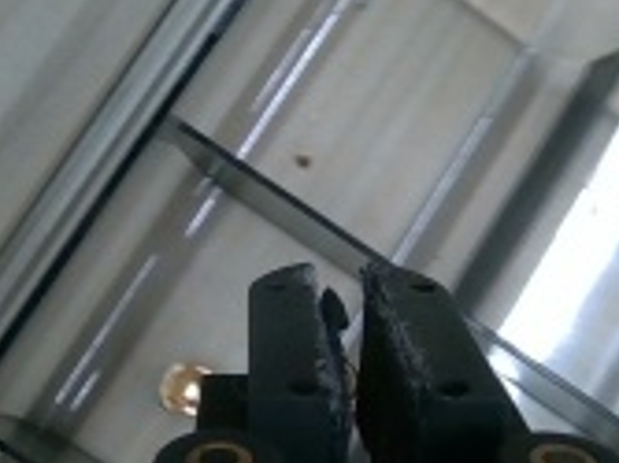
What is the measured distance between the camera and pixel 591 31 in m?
0.177

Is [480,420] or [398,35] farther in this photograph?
[398,35]

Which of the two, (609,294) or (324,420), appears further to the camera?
(609,294)

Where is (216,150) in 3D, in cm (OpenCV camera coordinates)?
(-1.6, -1.4, 13.9)

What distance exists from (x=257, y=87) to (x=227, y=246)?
33mm

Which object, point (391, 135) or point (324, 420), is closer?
point (324, 420)

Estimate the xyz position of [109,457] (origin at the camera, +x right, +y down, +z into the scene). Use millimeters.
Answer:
(-38, 43, 150)

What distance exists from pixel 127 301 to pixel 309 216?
3.9 centimetres

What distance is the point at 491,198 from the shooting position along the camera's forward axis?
17.0 centimetres

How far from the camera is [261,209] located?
155 mm

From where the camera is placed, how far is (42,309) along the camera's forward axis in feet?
0.491

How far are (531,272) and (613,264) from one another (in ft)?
0.061

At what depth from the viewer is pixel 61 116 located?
0.154 meters

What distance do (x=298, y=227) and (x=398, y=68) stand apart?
4.2 cm

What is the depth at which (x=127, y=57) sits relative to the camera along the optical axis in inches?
6.19

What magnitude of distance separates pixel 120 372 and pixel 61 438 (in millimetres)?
17

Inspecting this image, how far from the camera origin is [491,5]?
0.572 feet

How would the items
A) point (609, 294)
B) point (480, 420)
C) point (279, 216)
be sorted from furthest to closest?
point (609, 294) → point (279, 216) → point (480, 420)

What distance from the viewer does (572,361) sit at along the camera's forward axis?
0.171 meters

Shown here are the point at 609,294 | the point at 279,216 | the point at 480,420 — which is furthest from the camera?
the point at 609,294

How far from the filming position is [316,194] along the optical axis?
163mm

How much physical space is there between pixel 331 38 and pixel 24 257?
0.084 meters

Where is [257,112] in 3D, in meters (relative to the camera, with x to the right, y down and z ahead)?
(-0.011, -0.023, 0.162)
